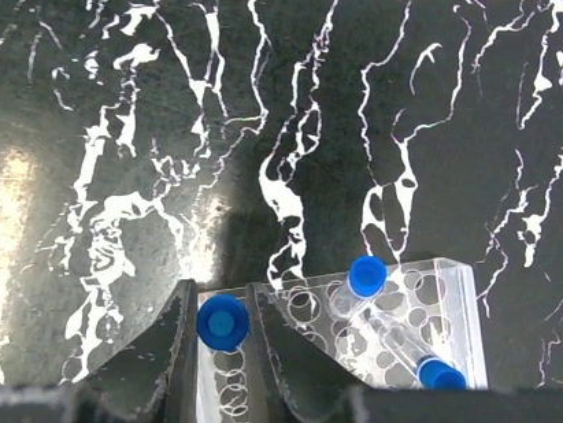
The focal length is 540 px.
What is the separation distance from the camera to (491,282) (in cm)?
28.4

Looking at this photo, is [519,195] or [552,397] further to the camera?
[519,195]

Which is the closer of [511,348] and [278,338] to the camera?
[278,338]

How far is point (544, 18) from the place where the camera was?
0.922 ft

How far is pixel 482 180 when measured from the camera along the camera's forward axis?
0.924 ft

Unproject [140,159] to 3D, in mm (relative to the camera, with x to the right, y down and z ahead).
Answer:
(-73, -27, 272)

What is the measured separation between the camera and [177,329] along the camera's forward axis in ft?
0.34

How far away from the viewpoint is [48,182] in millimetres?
270

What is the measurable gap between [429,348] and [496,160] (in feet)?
0.33

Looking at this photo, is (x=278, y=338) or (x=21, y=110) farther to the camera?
(x=21, y=110)

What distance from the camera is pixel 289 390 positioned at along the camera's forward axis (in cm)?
7.5

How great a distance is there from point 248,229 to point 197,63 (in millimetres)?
88

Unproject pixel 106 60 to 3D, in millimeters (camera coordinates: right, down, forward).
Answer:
(-90, -78, 270)

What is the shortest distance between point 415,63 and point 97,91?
0.532ft

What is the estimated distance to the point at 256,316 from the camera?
0.11m

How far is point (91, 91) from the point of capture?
0.27m

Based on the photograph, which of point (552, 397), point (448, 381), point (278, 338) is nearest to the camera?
point (552, 397)

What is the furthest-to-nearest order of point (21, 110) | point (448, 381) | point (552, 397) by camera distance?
point (21, 110), point (448, 381), point (552, 397)

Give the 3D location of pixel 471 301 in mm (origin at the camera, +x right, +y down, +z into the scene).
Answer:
(89, 43, 261)

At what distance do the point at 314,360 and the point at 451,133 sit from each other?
0.22 m

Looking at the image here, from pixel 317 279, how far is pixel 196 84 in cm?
11.8

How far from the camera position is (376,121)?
27.8cm
